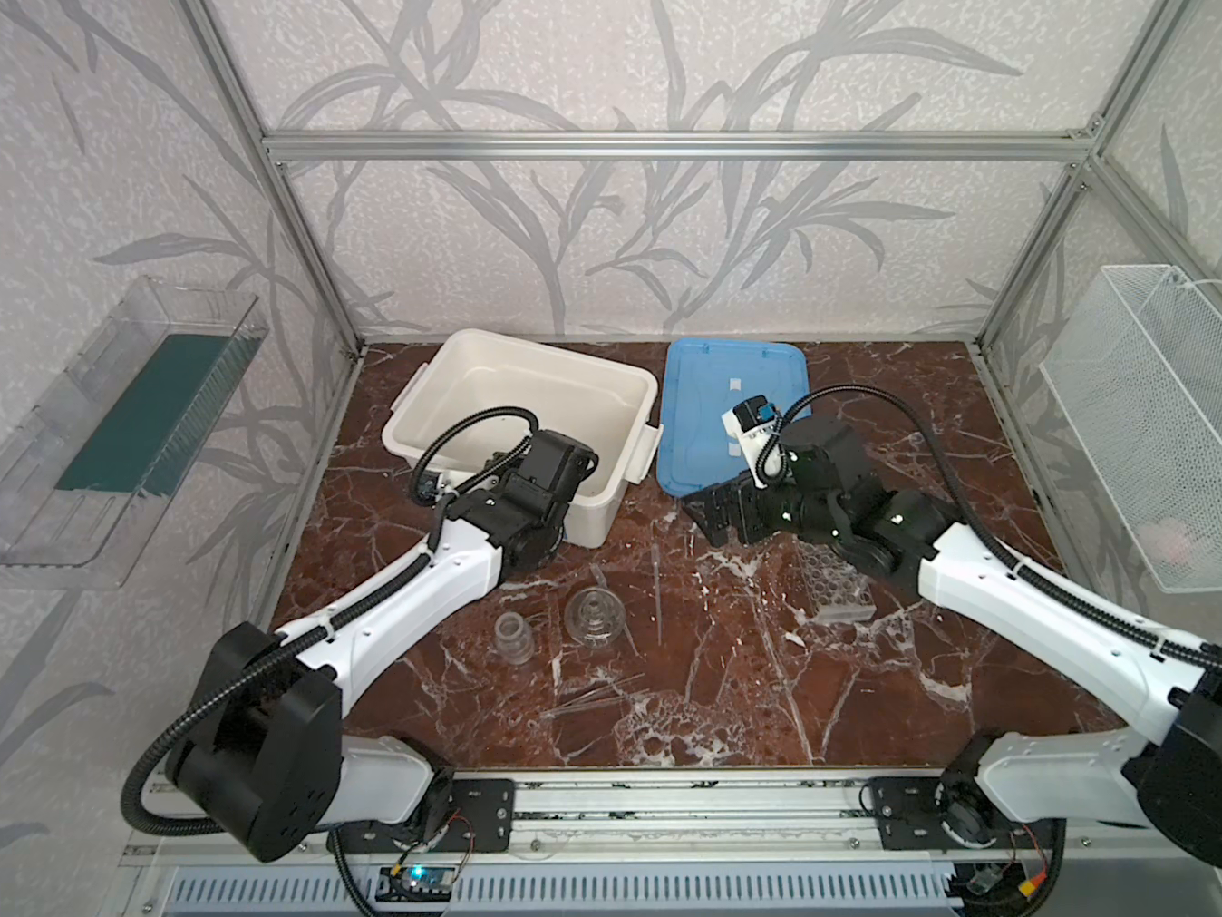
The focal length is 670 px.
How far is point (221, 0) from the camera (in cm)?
83.0
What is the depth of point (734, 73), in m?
0.91
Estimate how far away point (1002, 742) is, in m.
0.66
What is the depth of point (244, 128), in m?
0.92
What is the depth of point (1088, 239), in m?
1.02
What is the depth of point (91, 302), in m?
0.69
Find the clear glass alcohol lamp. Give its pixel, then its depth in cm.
(595, 616), 84.7 cm
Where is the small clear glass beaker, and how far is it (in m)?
(513, 637), 0.812 m
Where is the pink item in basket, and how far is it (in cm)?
(1170, 540), 73.9 cm
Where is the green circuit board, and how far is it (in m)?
(390, 880), 0.711 m
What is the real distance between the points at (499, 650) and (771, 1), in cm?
89.5
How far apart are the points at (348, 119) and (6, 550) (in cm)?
65.5
